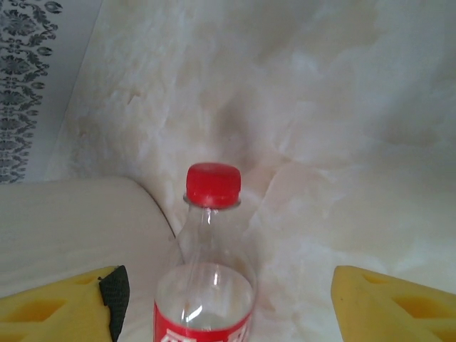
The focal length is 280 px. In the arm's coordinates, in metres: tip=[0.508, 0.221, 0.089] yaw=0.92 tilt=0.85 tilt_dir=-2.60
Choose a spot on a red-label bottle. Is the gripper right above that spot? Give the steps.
Red-label bottle: pixel (206, 235)
Spot straight below the gripper: (334, 226)
Offset right in the image ≈ -0.067 m
Offset up in the image ≈ -0.016 m
Image right, in the arm's axes = (cos(yaw), sin(yaw)) = (cos(0.92), sin(0.92)) = (0.606, 0.796)
Image up, in the arm's axes = (-sin(yaw), cos(yaw)) = (-0.796, 0.606)
Move = offset right · image right + offset up · image up = -0.067 · (0.606, 0.796) + (-0.016) · (-0.796, 0.606) = (-0.028, -0.063) m
Target = tip + move = (0.508, 0.221) + (-0.028, -0.063) = (0.480, 0.158) m
Length of the move = √((-0.028)² + (-0.063)²) = 0.069 m
Lined up (within 0.02 m)? 0.069 ≥ 0.02, so no
